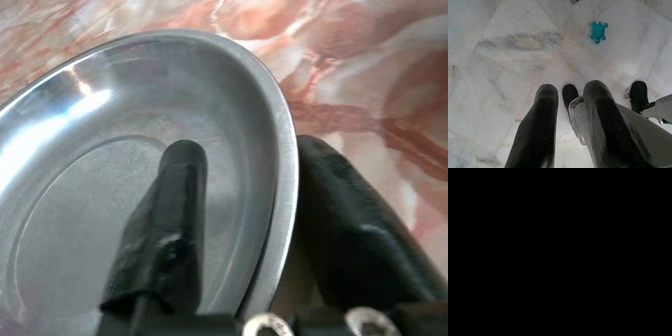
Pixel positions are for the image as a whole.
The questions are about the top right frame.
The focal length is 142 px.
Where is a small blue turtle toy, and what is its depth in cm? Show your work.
Pixel: (598, 31)
Edge pixels: (598, 43), (599, 22)
Apparent span = sqrt((599 - 598)^2 + (43 - 22)^2) = 21 px
Actual span: about 8.6 cm
Distance = focal length * actual span / apparent span = 142 * 8.6 / 21 = 58.2 cm
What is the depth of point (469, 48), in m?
0.62
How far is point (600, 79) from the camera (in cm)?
61.6
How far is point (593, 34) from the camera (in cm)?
58.6
